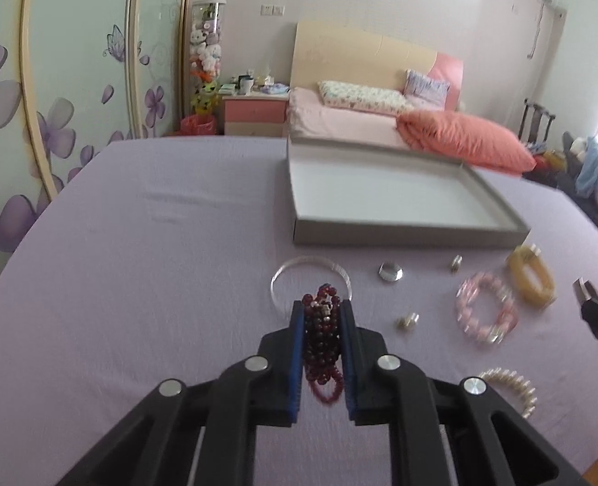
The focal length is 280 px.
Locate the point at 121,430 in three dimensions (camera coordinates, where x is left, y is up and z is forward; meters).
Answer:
(0.043, -0.044, 0.045)

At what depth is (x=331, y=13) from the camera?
1.614 metres

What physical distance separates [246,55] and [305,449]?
2.325 m

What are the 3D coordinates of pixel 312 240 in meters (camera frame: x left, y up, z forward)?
(-0.013, 0.003, 0.272)

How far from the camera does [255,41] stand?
5.696 feet

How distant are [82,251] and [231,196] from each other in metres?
0.191

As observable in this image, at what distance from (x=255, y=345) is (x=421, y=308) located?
0.485 feet

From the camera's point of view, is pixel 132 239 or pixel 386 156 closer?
pixel 132 239

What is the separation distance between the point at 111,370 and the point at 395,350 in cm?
22.0

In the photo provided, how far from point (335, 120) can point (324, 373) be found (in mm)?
1593

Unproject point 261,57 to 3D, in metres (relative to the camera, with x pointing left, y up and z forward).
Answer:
(0.321, 1.422, 1.826)

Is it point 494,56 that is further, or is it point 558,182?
point 494,56

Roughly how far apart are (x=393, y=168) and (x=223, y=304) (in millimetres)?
347

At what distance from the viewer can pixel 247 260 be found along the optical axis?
0.849 ft

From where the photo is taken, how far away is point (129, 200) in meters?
0.310

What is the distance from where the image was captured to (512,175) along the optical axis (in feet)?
3.851

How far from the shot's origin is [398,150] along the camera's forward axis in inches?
17.01

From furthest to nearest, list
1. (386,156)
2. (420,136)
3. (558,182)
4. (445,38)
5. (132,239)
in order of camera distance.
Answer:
(445,38), (558,182), (420,136), (386,156), (132,239)

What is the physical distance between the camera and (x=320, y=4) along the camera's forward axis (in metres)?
1.564

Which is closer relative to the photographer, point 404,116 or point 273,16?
point 404,116

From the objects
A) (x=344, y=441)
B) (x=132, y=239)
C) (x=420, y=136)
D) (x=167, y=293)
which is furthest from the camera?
(x=420, y=136)

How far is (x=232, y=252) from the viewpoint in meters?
0.263

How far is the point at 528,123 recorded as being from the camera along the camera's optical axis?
73.15 inches
